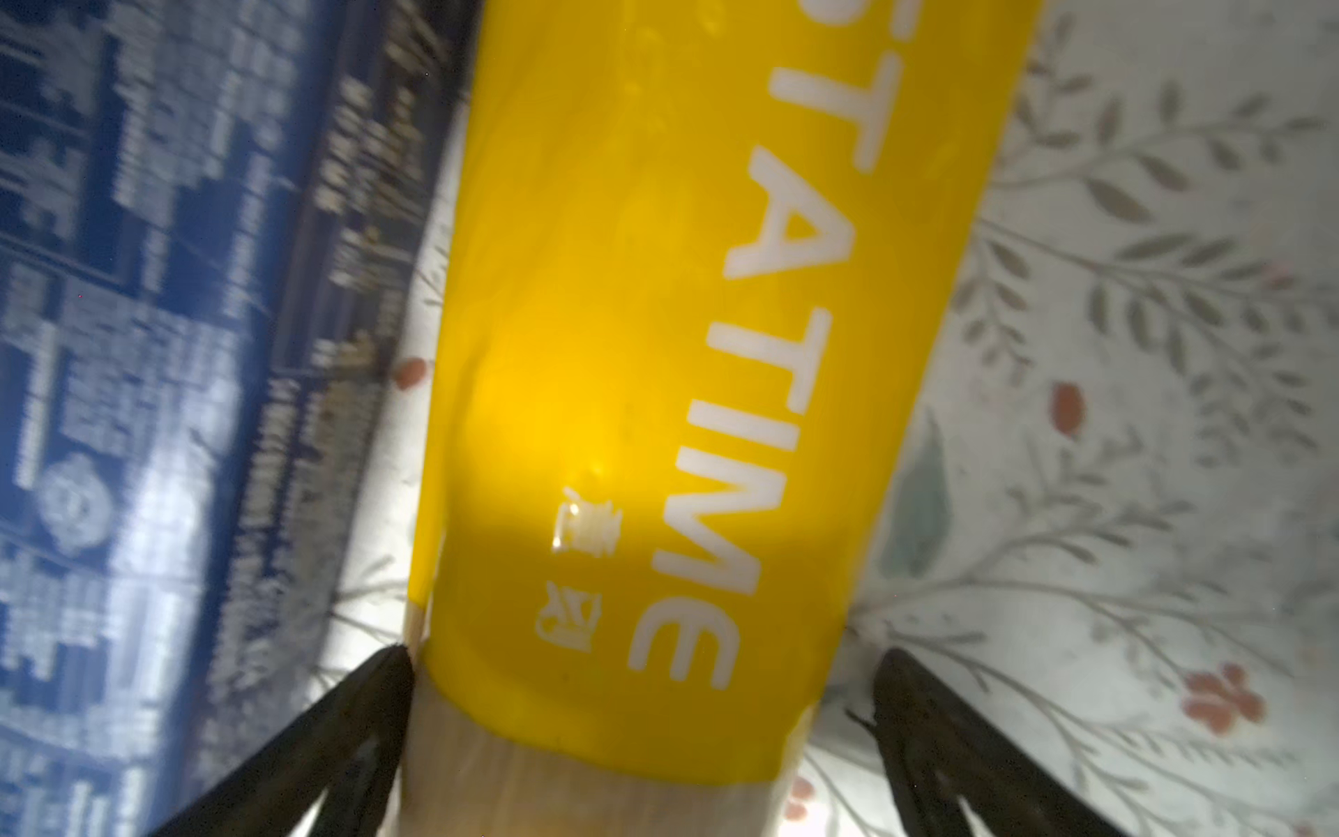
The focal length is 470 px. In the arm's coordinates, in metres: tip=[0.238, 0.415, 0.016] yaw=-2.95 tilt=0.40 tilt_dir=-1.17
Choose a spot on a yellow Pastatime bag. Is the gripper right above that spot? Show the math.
Yellow Pastatime bag: pixel (651, 325)
Going straight down, the gripper lands at: (653, 666)
Error right in the picture ≈ 0.002 m
Error up in the picture ≈ 0.064 m
Picture right, in the arm's axes = (cos(yaw), sin(yaw)) = (cos(-2.95), sin(-2.95)) = (-0.982, -0.190)
Picture up, in the arm's axes = (-sin(yaw), cos(yaw)) = (0.190, -0.982)
Move = error right · picture right + error up · picture up = 0.002 · (-0.982, -0.190) + 0.064 · (0.190, -0.982) = (0.010, -0.063) m
Goal = tip + move = (0.238, 0.415) + (0.010, -0.063) = (0.248, 0.352) m
Distance to move = √(0.010² + (-0.063)²) = 0.064 m
Lined up (within 0.02 m)? 0.064 ≥ 0.02, so no
